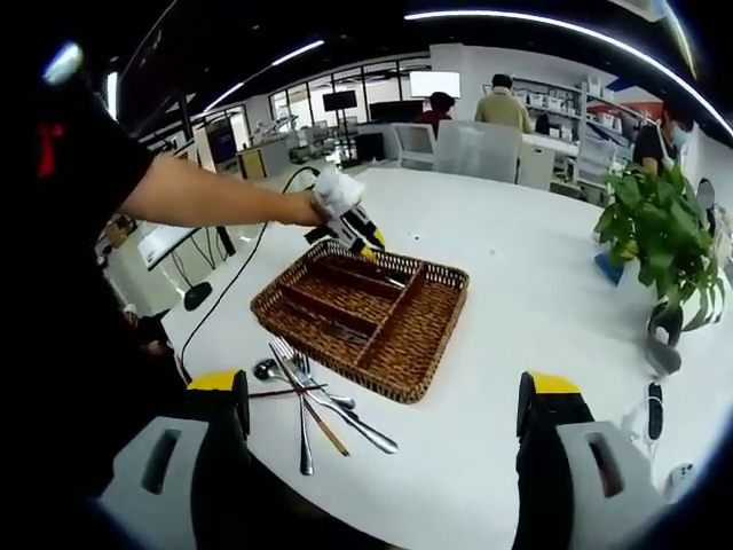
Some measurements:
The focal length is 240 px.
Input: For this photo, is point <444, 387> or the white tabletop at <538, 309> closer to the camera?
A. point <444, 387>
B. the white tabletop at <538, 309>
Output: A
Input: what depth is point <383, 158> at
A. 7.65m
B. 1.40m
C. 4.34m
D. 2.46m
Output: C
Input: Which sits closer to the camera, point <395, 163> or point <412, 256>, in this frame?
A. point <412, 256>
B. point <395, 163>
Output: A
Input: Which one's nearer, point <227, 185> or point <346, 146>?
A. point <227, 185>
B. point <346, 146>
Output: A
